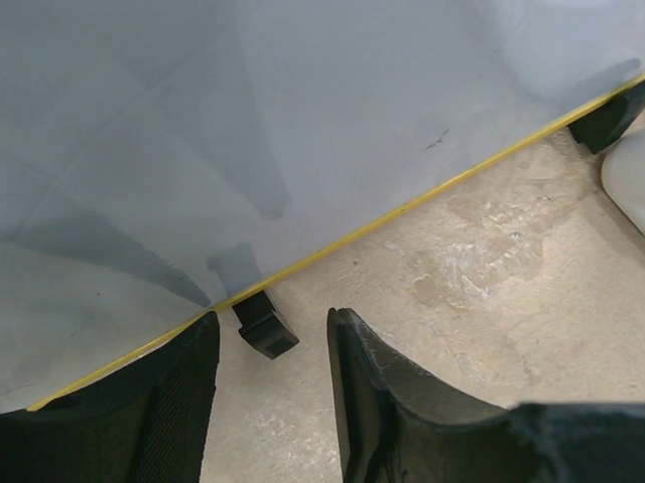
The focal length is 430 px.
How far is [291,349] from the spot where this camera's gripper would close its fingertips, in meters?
0.03

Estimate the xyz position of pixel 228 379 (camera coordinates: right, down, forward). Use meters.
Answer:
(-0.038, 0.056, 0.172)

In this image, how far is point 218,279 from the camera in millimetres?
167

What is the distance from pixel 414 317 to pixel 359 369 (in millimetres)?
84

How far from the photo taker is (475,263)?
7.09 inches

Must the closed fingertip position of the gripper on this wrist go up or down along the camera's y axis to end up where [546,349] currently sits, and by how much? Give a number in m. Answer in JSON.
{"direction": "down", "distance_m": 0.021}

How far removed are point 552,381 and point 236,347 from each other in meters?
0.14

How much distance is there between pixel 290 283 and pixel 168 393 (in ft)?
0.29

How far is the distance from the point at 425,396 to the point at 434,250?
103mm

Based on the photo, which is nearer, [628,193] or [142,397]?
[142,397]

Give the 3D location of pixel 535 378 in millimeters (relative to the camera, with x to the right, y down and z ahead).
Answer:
(91, 59, 188)

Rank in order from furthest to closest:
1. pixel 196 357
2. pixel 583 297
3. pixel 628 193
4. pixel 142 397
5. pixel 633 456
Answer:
pixel 583 297 → pixel 628 193 → pixel 196 357 → pixel 142 397 → pixel 633 456

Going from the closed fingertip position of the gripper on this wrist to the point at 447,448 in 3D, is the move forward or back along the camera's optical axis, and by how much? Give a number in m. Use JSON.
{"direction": "back", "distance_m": 0.101}

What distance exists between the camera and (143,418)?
7.1cm

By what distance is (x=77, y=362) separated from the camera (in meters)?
0.17

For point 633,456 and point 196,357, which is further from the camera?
point 196,357

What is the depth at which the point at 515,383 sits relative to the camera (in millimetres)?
187

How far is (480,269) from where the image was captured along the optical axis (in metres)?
0.18

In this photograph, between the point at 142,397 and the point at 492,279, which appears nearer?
the point at 142,397

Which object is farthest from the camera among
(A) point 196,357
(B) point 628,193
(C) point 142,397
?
(B) point 628,193

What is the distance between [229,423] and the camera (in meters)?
0.17

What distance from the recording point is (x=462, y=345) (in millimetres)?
183

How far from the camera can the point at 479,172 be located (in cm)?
17.6

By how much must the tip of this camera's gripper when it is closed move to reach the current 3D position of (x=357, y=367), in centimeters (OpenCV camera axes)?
(2.3, 0.4, -4.5)

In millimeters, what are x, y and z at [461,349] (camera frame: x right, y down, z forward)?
(58, 45, 183)

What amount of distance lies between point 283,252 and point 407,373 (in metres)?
0.08
